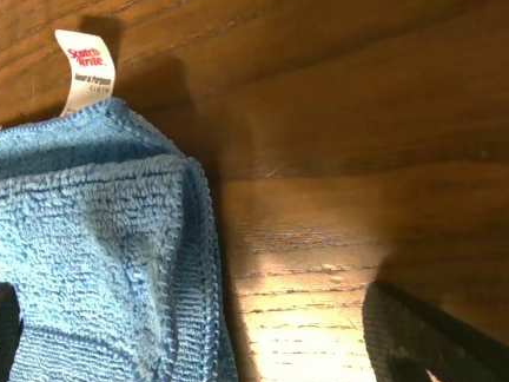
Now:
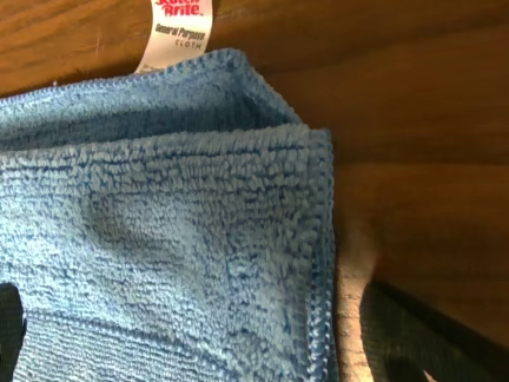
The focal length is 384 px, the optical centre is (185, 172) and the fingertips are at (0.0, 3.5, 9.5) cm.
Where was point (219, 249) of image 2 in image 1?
[117, 259]
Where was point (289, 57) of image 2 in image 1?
[172, 96]
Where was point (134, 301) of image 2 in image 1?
[70, 308]
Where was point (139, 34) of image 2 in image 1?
[63, 82]
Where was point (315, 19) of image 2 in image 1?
[187, 64]
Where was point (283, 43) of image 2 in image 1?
[167, 84]
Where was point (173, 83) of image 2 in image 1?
[80, 125]
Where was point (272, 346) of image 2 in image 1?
[156, 338]
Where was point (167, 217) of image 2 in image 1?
[83, 234]
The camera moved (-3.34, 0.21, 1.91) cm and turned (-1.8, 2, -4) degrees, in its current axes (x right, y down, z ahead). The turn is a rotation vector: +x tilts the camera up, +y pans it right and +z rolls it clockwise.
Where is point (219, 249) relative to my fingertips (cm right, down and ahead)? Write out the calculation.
Match in image 1: (117, 259)
Lens distortion: small
With the camera's turn undone = (117, 259) rotated by (1.8, -2, 4) degrees = (98, 242)
Shift in x = 98 - 219 = -121 px
Pixels from centre = 98 - 185 = -87 px
Depth = (focal length × move right - pixels from centre × move ahead) / shift = (384 × (-3.34) - (-87) × 1.91) / (-121) = (-1282.56 - (-166.17)) / (-121) = -1116.39 / (-121) = 9.2 cm
Right of the camera = (x - centre x) × depth / focal length = (219 - 185) × 9.2 / 384 = 0.8 cm
Down from the camera = (y - centre y) × depth / focal length = (249 - 172) × 9.2 / 384 = 1.8 cm
Offset = (right, down, depth) - fingertips = (0.8, 1.8, 9.2) - (0.0, 3.5, 9.5) = (0.8, -1.7, -0.3) cm
Would closing now pinch that exact spot? maybe
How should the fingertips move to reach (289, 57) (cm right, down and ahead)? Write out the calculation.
Match in image 1: (172, 96)
Lens distortion: small
With the camera's turn undone = (172, 96) rotated by (1.8, -2, 4) degrees = (164, 82)
Shift in x = 164 - 289 = -125 px
Pixels from centre = 164 - 185 = -21 px
Depth = (focal length × move right - pixels from centre × move ahead) / shift = (384 × (-3.34) - (-21) × 1.91) / (-125) = (-1282.56 - (-40.11)) / (-125) = -1242.45 / (-125) = 9.9 cm
Right of the camera = (x - centre x) × depth / focal length = (289 - 185) × 9.9 / 384 = 2.7 cm
Down from the camera = (y - centre y) × depth / focal length = (57 - 172) × 9.9 / 384 = -3.0 cm
Offset = (right, down, depth) - fingertips = (2.7, -3.0, 9.9) - (0.0, 3.5, 9.5) = (2.7, -6.5, 0.4) cm
Would closing now pinch that exact spot? no
